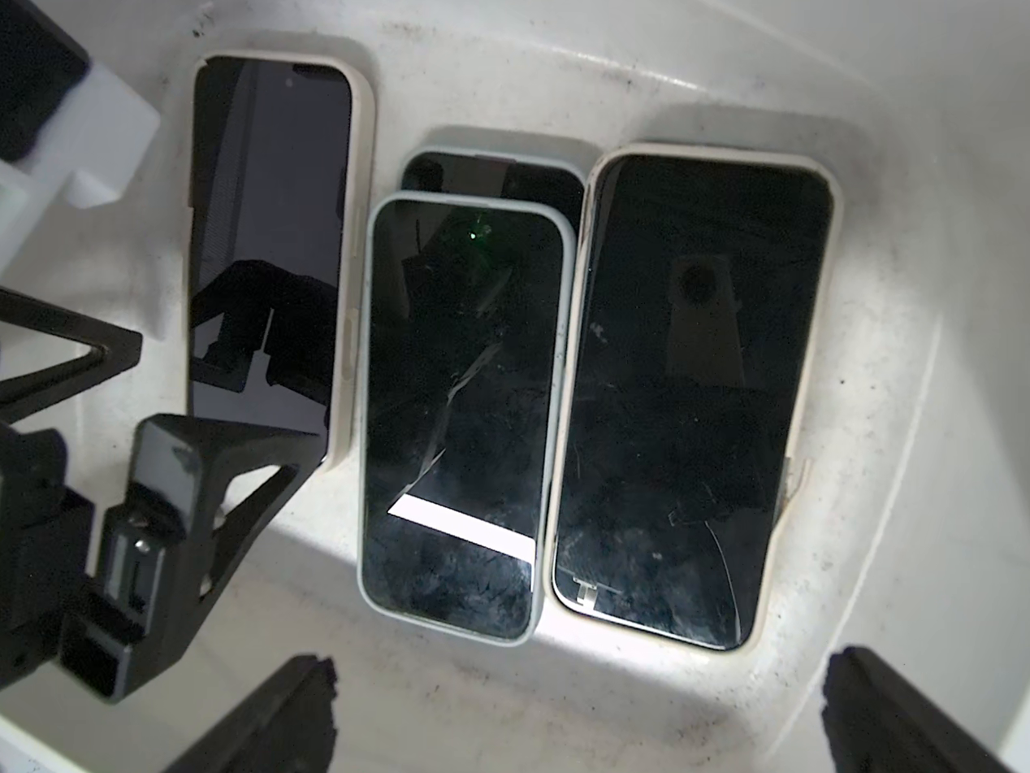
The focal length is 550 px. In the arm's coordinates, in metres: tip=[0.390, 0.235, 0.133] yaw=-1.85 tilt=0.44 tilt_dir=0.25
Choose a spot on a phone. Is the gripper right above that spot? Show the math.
Phone: at (466, 260)
Going straight down, the gripper lands at: (642, 504)
Error right in the image ≈ -0.062 m
Error up in the image ≈ 0.078 m
Image right, in the arm's axes = (cos(yaw), sin(yaw)) = (cos(-1.85), sin(-1.85)) = (-0.276, -0.961)
Image up, in the arm's axes = (-sin(yaw), cos(yaw)) = (0.961, -0.276)
Move = error right × image right + error up × image up = -0.062 × (-0.276, -0.961) + 0.078 × (0.961, -0.276) = (0.092, 0.038) m
Goal = tip + move = (0.390, 0.235) + (0.092, 0.038) = (0.482, 0.273) m
Distance to move = √(0.092² + 0.038²) = 0.100 m
Lined up (within 0.02 m)? 0.100 ≥ 0.02, so no
